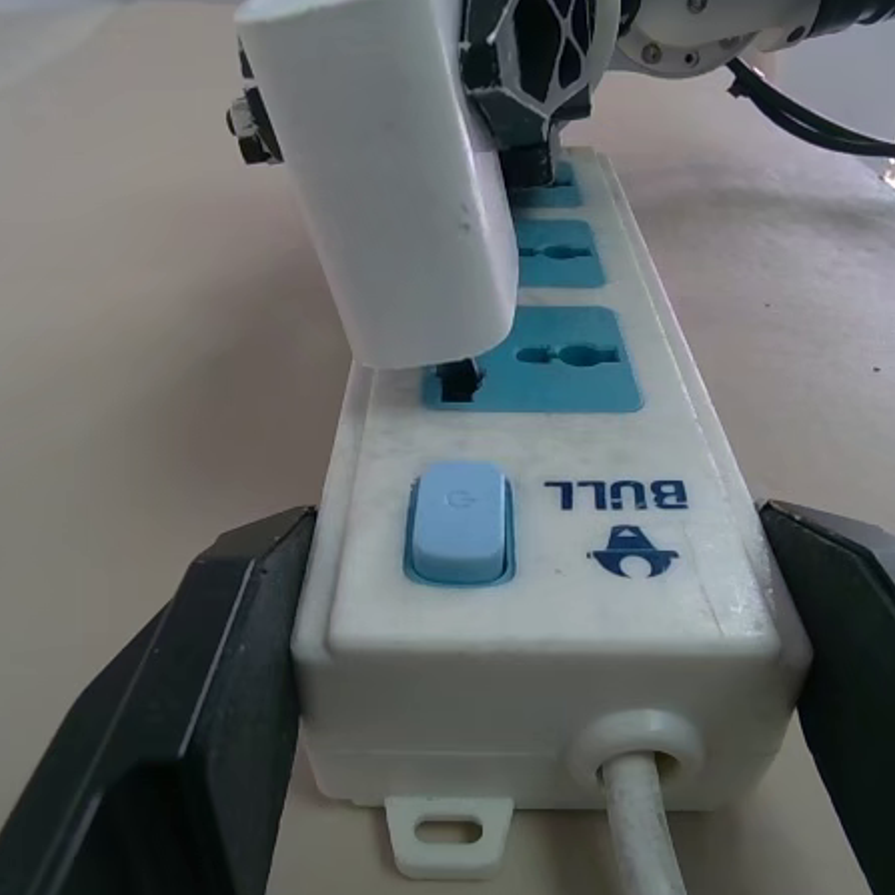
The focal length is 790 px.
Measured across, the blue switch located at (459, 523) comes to 1.2 centimetres.
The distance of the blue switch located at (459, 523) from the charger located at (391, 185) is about 4.1 centimetres.
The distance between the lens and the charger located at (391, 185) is 9.2 centimetres.
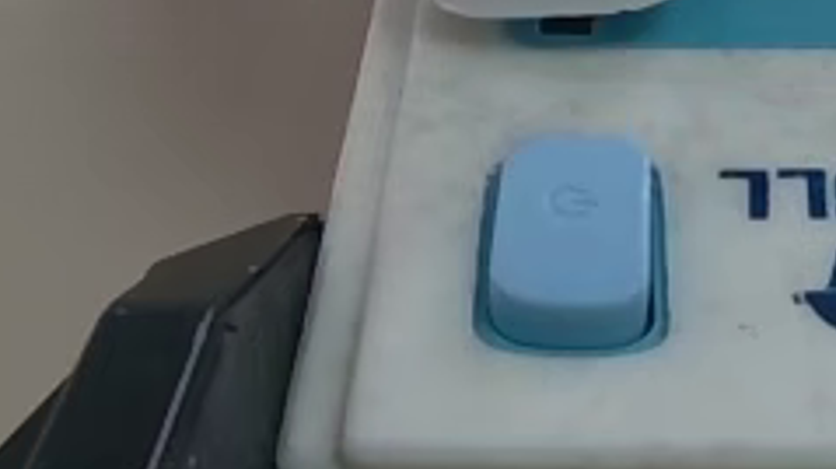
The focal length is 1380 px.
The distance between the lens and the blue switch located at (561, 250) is 9.4 centimetres.
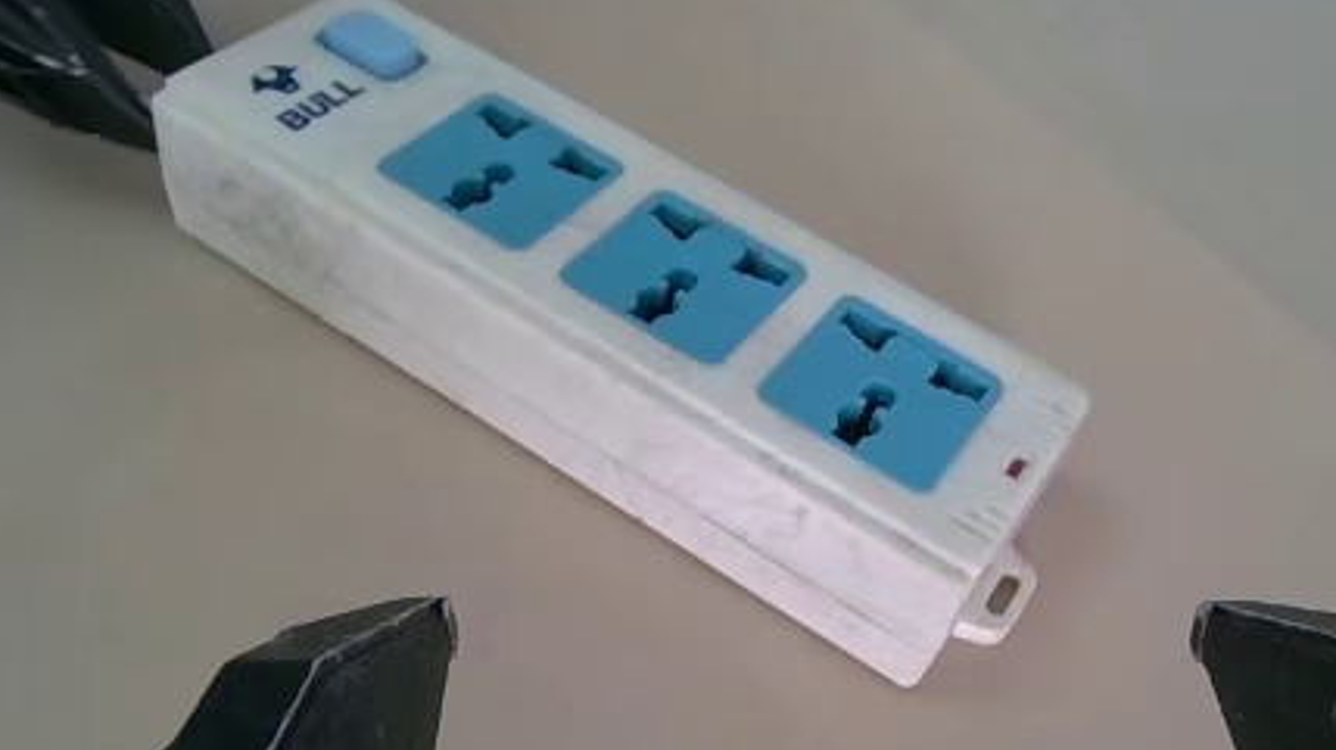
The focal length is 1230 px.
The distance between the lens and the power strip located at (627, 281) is 23.0 centimetres.
